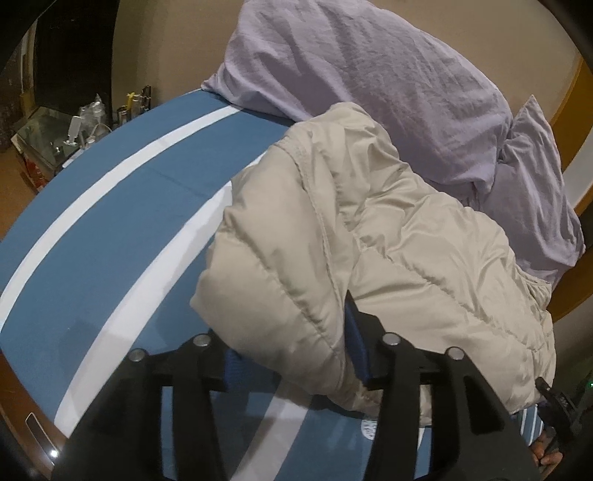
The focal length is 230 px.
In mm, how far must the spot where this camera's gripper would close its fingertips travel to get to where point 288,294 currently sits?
47

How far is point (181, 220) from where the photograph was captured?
0.616 ft

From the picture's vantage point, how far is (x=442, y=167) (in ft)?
1.159

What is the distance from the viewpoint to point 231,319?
0.079m

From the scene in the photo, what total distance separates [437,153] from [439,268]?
300mm

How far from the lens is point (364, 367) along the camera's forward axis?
68 mm

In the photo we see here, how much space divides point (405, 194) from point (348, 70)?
0.261m

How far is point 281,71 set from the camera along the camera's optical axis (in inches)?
12.13

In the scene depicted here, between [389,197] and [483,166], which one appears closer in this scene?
[389,197]

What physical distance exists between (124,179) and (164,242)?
10.3cm

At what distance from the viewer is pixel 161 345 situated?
0.126 meters

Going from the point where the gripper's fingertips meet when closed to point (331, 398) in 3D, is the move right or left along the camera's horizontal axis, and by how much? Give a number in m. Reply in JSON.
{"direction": "right", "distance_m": 0.022}

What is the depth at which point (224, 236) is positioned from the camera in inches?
3.44

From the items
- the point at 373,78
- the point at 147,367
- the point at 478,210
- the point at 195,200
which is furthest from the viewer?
the point at 478,210

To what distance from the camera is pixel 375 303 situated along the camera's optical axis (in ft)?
0.465

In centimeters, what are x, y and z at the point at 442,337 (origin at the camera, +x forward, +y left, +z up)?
(13.6, -11.1, -7.2)

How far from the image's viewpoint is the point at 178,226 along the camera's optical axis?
18.3cm

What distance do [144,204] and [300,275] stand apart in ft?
0.598

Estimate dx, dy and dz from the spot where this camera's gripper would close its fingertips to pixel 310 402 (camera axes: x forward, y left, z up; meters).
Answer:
(0.007, -0.011, -0.083)

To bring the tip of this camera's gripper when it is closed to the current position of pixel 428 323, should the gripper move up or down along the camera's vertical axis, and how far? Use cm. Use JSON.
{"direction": "down", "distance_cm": 2.4}

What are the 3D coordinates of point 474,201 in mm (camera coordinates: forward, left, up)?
(397, -408, 95)

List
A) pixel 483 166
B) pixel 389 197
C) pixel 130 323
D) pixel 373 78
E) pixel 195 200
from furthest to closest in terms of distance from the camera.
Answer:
pixel 483 166, pixel 373 78, pixel 195 200, pixel 389 197, pixel 130 323

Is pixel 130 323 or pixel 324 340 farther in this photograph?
pixel 130 323

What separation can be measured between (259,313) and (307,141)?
105 millimetres

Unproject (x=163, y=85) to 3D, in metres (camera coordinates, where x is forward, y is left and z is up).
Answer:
(0.536, 0.448, 0.534)

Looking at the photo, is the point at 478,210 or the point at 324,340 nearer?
the point at 324,340

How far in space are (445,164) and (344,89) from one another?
0.768ft
